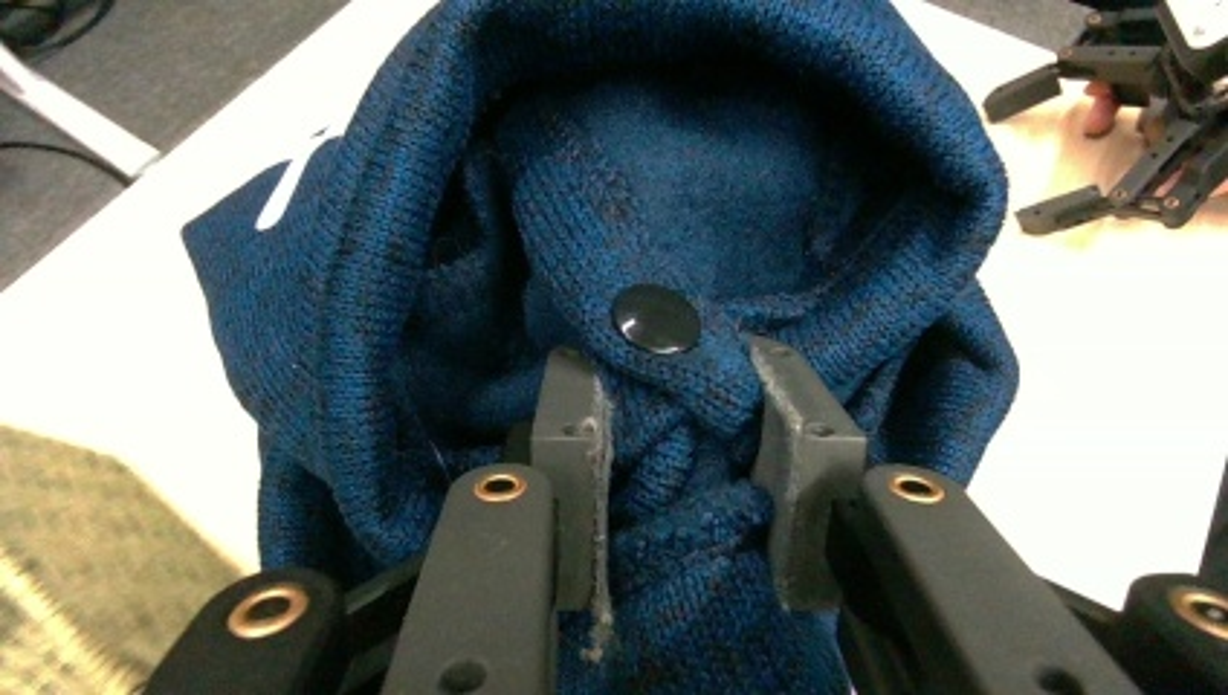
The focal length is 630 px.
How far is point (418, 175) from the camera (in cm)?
8.5
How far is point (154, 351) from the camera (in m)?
0.34
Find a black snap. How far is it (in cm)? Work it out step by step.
Location: (655, 317)
Edge pixels: (612, 319), (699, 319)
Size in pixels = 699 - 612 = 87 px
Actual size ≈ 1.3 cm
Depth = focal length · actual size / size in pixels = 630 · 1.3 / 87 = 9.4 cm
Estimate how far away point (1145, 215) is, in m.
0.32
